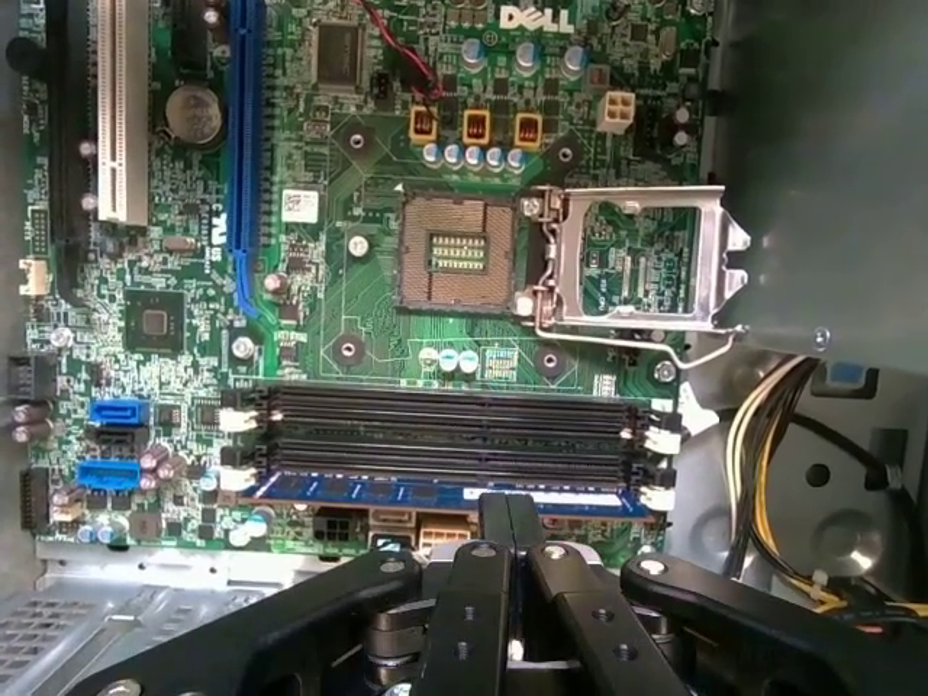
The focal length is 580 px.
(1) If I put my fingers on the left side of the ram, from the camera's view, are they between the ram and the white end clips?
(a) no
(b) yes
Solution: a
(2) Which would be the incorrect pick if the instruction was 'take the one on the left in this view', the white end clips or the ram?
(a) the white end clips
(b) the ram
Solution: a
(3) Which of the open CPU socket or the ram leaves more empty space between itself and the bottom of the image?
(a) the open CPU socket
(b) the ram
Solution: a
